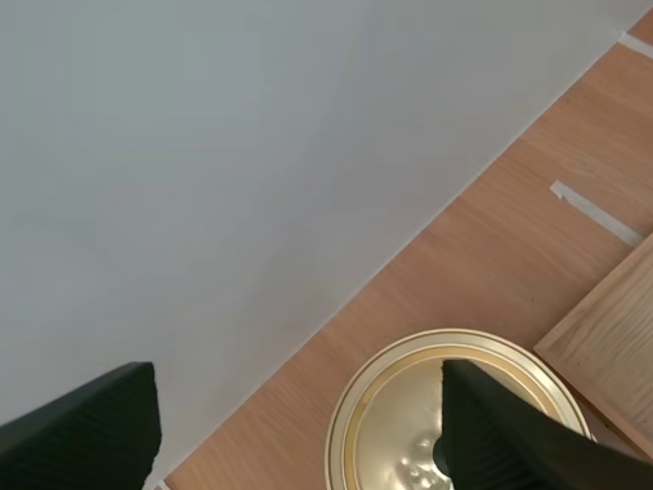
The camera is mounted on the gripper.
Of the surface at (x=9, y=102) and the surface at (x=90, y=267), is the latter farther from the camera? Yes
Measure the surface at (x=456, y=410) to the surface at (x=90, y=267), straight line. Report lengths in cm. No need to be exact. 20 centimeters
Let me know the depth of the surface at (x=166, y=39). Report lengths in cm. No need to be exact. 20 centimeters
Could you estimate how far the surface at (x=456, y=410) is from the camera? Report lengths in cm. No need to be exact. 10 centimeters
how far is it the surface at (x=123, y=475) to the surface at (x=168, y=297)
Report lengths in cm. No need to be exact. 21 centimeters
Next, the distance between the surface at (x=166, y=39) and the surface at (x=9, y=102). Report lengths in cm. No need to be exact. 6 centimeters
Is the surface at (x=123, y=475) in excess of 20 centimeters from the lens? No
